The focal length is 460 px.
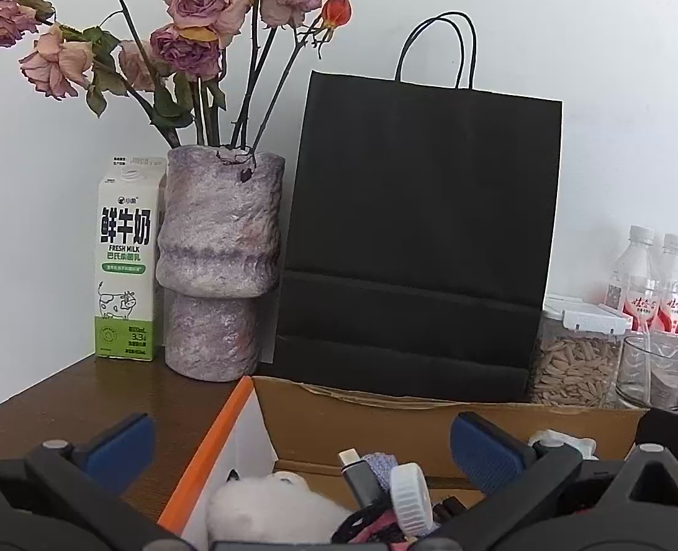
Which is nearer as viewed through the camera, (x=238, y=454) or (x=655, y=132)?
(x=238, y=454)

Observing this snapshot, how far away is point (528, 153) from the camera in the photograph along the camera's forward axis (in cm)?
40.7

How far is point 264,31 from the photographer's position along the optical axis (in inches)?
16.08

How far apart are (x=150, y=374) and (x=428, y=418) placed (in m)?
0.308

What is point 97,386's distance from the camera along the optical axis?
1.352 feet

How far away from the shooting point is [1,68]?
1.854 ft

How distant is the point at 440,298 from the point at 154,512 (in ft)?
1.019

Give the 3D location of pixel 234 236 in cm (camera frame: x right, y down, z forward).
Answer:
(-10.1, -3.8, 44.0)

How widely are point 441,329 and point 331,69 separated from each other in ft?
1.078

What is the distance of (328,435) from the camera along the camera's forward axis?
31.7cm

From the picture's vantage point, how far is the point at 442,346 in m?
0.440

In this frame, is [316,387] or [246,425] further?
[316,387]

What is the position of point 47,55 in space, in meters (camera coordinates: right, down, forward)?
(-0.253, -0.201, 0.318)

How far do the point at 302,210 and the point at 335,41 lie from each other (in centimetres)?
24.1

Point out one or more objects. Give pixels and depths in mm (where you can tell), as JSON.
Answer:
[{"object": "white ribbed cap", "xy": [411, 497]}, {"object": "grey plug", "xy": [361, 478], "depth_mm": 166}, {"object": "open cardboard box", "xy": [431, 426], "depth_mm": 314}]

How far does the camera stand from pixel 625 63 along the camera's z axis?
48.5 cm

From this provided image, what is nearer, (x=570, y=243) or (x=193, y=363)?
(x=193, y=363)

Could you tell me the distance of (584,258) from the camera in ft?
1.718
